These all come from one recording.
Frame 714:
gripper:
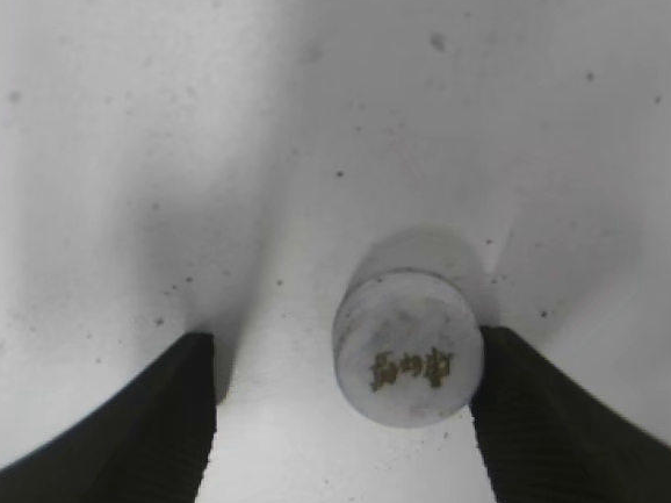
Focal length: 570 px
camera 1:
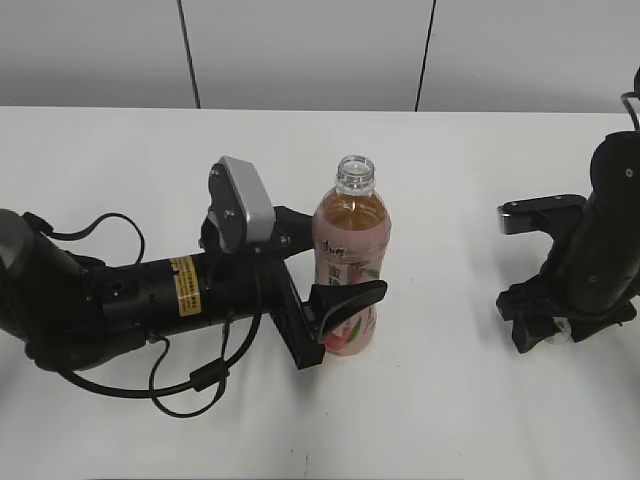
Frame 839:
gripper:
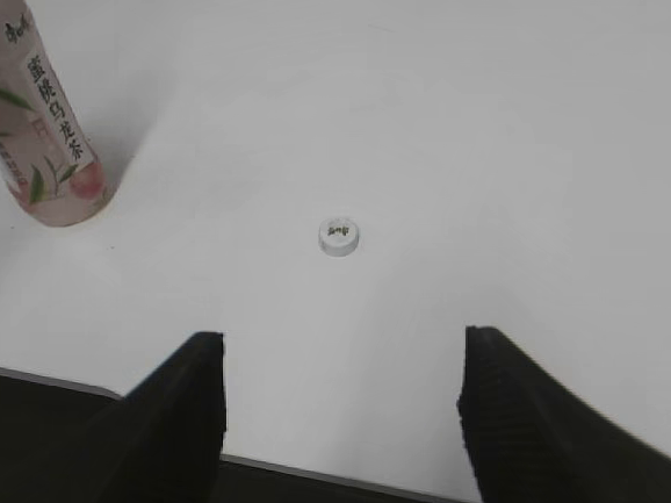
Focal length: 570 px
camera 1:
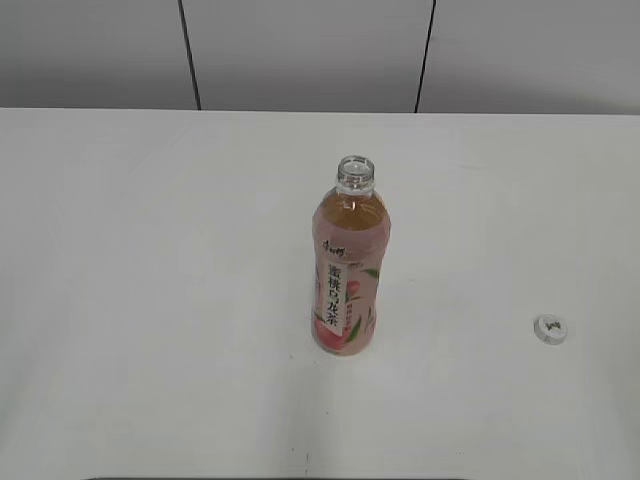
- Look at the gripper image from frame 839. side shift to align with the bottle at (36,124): Left by 19.3 cm
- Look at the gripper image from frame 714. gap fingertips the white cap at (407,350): 2.1 cm
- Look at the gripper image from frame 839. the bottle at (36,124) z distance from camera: 36.7 cm
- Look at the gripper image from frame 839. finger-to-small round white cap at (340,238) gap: 29.9 cm
